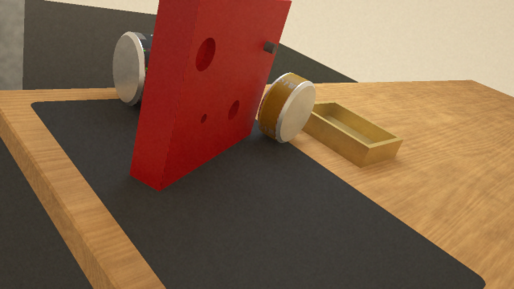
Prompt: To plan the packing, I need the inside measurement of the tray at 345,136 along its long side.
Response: around 11.6 cm

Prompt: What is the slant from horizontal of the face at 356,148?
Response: around 90°

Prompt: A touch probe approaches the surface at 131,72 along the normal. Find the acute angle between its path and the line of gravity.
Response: around 90°

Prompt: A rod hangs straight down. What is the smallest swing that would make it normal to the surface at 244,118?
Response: around 90°

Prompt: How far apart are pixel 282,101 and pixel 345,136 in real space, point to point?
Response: around 11.3 cm

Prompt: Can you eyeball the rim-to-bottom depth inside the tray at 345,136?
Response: around 2.4 cm

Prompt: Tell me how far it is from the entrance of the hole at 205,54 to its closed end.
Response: around 0.9 cm

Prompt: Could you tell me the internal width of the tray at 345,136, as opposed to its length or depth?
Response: around 8.6 cm

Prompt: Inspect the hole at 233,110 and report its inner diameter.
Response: around 2.3 cm

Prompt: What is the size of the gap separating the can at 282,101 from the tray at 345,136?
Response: around 2.0 cm

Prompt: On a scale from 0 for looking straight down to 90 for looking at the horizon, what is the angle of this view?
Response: around 65°

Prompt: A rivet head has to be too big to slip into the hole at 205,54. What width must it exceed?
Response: around 2.8 cm

